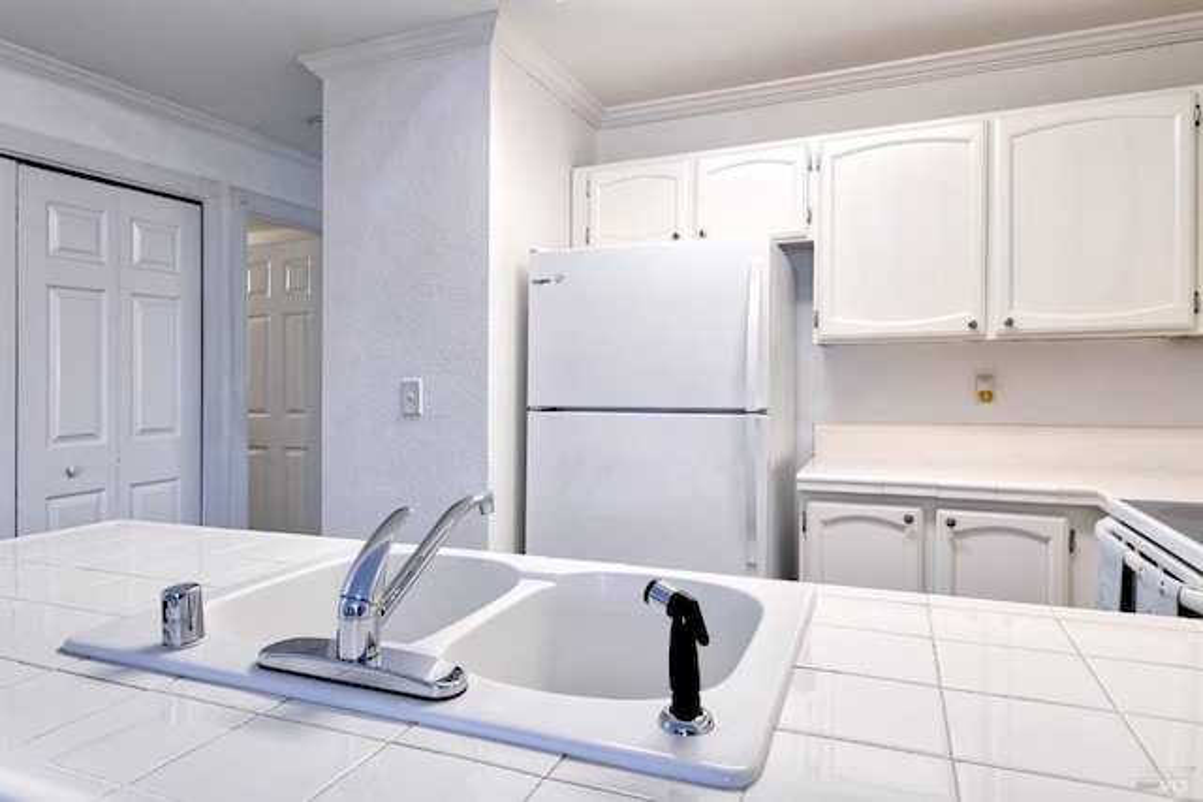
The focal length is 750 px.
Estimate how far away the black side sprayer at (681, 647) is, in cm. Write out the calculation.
Edge pixels: (664, 581), (685, 736)
Actual size ≈ 13.3 cm
Size in the image = sqrt((685 - 664)^2 + (736 - 581)^2) = 156 px
Depth = focal length * actual size / size in the image = 750 * 13.3 / 156 = 63.9 cm
